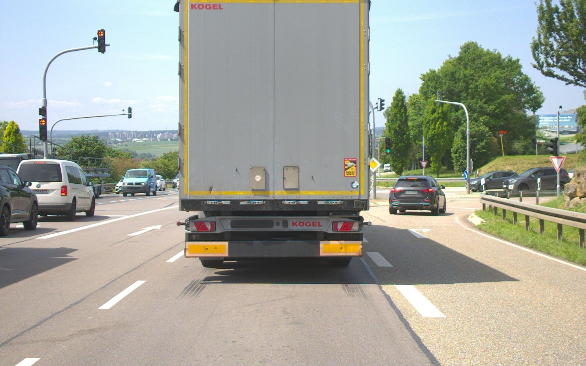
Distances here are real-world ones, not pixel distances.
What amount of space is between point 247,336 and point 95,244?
12.3 metres

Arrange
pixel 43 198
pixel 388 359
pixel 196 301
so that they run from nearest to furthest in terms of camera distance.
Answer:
pixel 388 359, pixel 196 301, pixel 43 198

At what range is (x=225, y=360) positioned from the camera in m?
8.42

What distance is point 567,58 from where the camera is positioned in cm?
3069

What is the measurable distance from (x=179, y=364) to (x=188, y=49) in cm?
592

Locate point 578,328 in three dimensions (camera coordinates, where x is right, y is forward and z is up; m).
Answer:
(2.87, 10.46, -1.49)

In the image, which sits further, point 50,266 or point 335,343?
point 50,266

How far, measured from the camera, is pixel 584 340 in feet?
31.9

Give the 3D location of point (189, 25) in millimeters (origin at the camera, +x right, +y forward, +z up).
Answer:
(-1304, 13411, 1964)

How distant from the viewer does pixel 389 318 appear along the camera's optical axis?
11.0m

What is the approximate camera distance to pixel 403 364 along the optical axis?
8.48m

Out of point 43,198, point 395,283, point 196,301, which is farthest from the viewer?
point 43,198

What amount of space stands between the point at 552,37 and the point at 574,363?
24242mm

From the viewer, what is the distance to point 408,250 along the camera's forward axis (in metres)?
20.6

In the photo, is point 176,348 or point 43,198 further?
point 43,198

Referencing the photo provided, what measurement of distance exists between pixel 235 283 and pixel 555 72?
19505 millimetres

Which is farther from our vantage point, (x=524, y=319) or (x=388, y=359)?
(x=524, y=319)

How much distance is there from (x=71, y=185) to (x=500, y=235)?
12.7m

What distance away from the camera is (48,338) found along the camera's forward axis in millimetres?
9547

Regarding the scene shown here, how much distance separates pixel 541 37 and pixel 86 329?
22.8m

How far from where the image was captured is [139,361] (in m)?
8.43

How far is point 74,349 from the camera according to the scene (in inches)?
350

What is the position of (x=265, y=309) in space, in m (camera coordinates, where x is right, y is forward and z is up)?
(-0.28, 11.49, -1.42)
